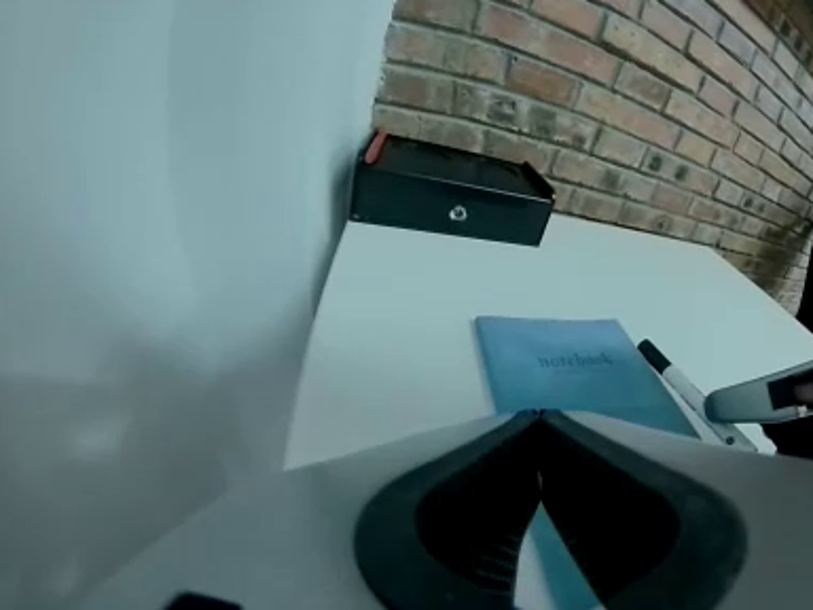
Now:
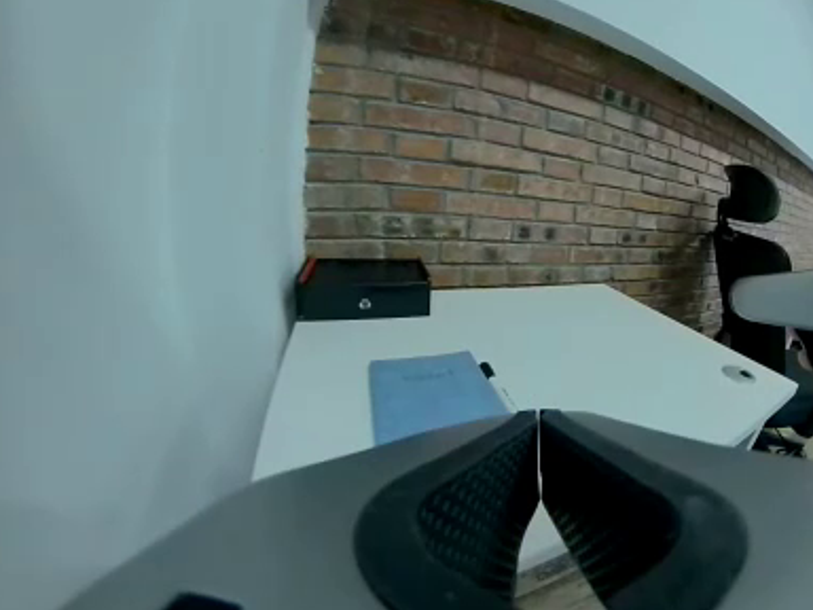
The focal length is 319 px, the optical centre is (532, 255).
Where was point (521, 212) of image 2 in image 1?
[661, 137]
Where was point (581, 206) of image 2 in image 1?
[721, 150]
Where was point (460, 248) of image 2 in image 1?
[578, 163]
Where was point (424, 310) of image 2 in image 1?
[533, 238]
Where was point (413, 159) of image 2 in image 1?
[553, 25]
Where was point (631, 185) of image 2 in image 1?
[773, 143]
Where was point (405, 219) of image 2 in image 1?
[521, 104]
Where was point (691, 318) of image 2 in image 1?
hidden
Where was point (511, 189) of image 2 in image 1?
[659, 103]
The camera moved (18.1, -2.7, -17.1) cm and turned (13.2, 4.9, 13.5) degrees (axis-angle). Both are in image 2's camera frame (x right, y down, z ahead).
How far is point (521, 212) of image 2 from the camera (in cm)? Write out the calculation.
In image 1: (661, 137)
Lens distortion: too large to triangulate
Depth ≈ 81.1 cm
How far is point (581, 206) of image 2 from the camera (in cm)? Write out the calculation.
In image 1: (721, 150)
Lens distortion: too large to triangulate
Depth ≈ 89.4 cm
